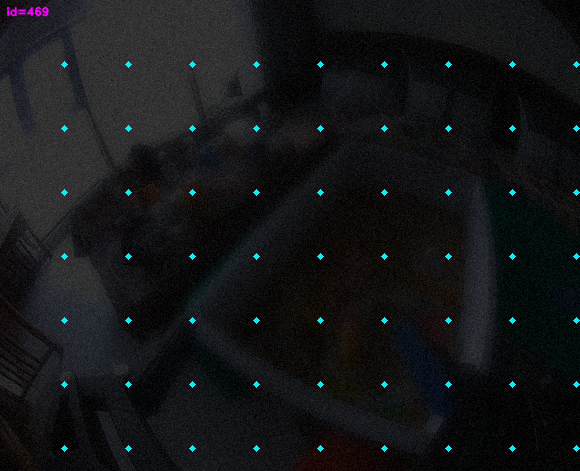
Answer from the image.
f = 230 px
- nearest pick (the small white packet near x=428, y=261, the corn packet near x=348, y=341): The corn packet.
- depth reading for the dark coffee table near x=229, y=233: 57.1 cm.
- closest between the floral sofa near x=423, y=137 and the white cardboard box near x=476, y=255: The white cardboard box.
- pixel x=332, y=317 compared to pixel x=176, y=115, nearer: Pixel x=332, y=317.
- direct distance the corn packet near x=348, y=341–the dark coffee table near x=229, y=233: 41.8 cm.
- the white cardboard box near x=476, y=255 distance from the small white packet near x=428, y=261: 8.5 cm.
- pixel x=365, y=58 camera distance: 112.8 cm.
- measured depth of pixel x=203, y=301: 24.2 cm.
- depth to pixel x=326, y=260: 38.2 cm.
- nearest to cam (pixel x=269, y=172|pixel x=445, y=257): Pixel x=445, y=257.
